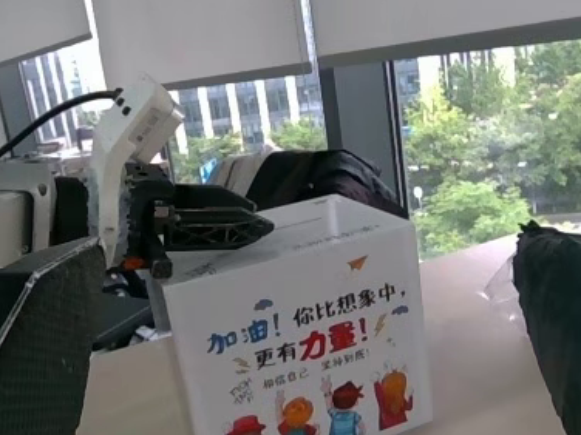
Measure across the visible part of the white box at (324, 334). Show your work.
True size ≈ 14.8 cm
Edges: (180, 367), (423, 313)
Size in the image = √((423 - 180)² + (367 - 313)²) = 249 px
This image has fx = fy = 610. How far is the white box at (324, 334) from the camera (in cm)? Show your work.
Distance = focal length × true size / size in the image = 610 × 14.8 / 249 = 36.3 cm
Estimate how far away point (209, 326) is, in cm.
32.9
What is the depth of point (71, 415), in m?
0.081
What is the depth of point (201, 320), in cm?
32.6
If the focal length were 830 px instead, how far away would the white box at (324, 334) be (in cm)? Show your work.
Distance = focal length × true size / size in the image = 830 × 14.8 / 249 = 49.3 cm
